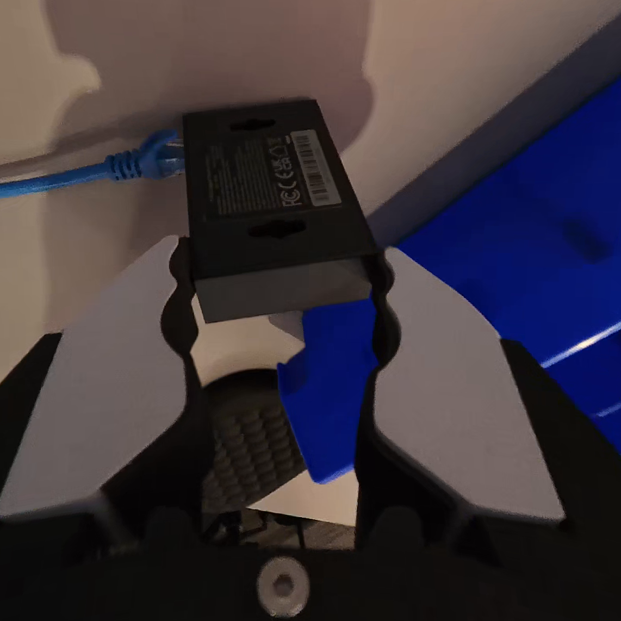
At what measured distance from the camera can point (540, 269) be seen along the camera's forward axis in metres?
0.168

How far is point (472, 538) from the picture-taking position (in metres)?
0.065

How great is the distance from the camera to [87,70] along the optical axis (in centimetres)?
14.6

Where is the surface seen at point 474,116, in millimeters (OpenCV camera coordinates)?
(71, -87, 192)

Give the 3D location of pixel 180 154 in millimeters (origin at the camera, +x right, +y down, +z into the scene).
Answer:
(-52, -62, 164)

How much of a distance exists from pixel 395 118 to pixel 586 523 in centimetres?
16.5

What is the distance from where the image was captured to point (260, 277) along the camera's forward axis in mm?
118

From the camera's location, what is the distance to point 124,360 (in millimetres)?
81

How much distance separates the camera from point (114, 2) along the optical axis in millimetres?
134

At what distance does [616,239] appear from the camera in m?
0.155

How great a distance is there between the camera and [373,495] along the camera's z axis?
8.0 centimetres

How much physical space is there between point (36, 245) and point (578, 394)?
1.153 feet

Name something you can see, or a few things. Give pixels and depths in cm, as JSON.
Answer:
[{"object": "switch", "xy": [267, 184], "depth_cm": 13.5}]
